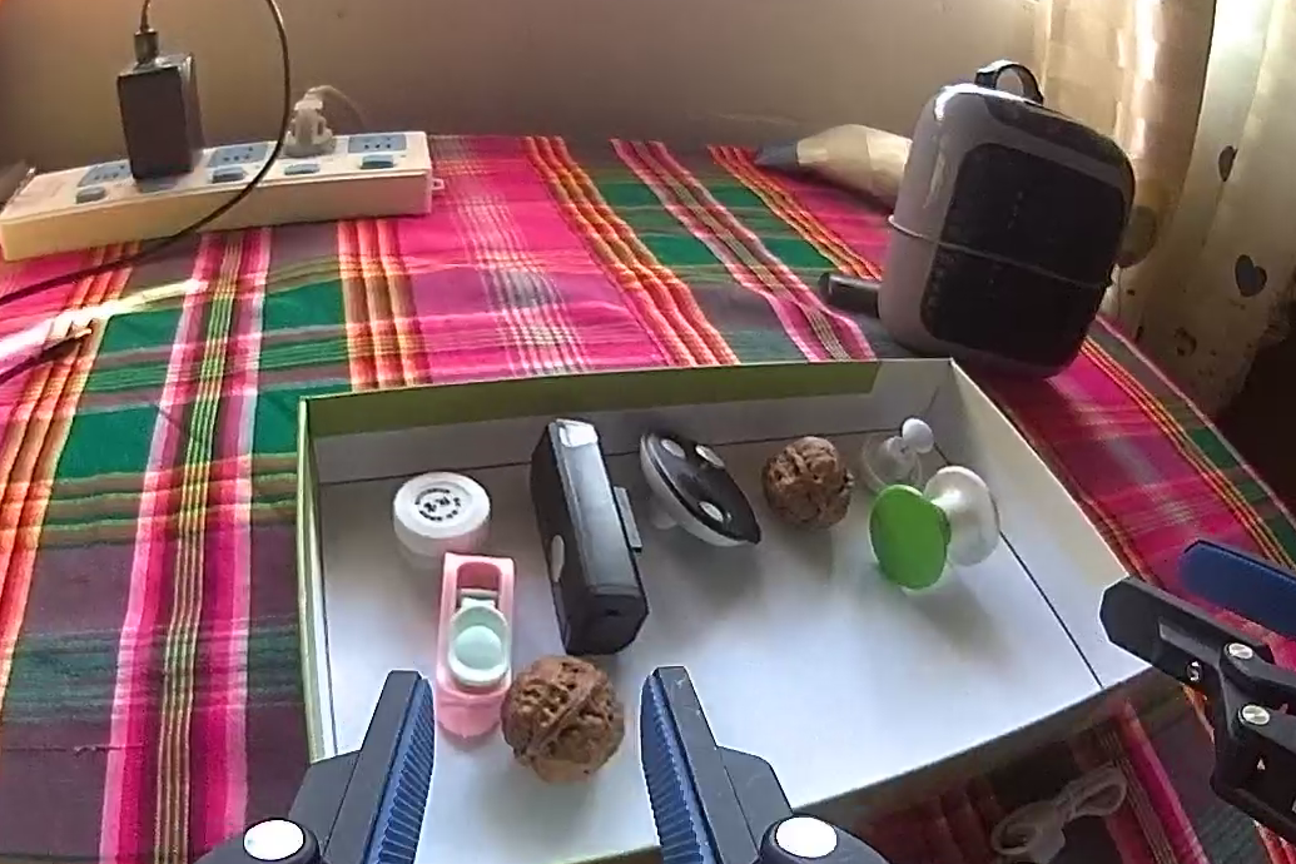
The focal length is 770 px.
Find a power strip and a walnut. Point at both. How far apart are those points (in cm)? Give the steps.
Power strip: pixel (98, 205), depth ≈ 34.8 cm
Walnut: pixel (565, 714), depth ≈ 16.2 cm
Gap in the image plane ≈ 31.5 cm
Depth gap = 34.8 - 16.2 = 18.6 cm
Straight-line distance = √(gap in the image plane² + depth gap²) = √(31.5² + 18.6²) = 36.6 cm
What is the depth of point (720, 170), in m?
0.496
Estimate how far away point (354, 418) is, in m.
0.226
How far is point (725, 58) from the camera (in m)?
0.539
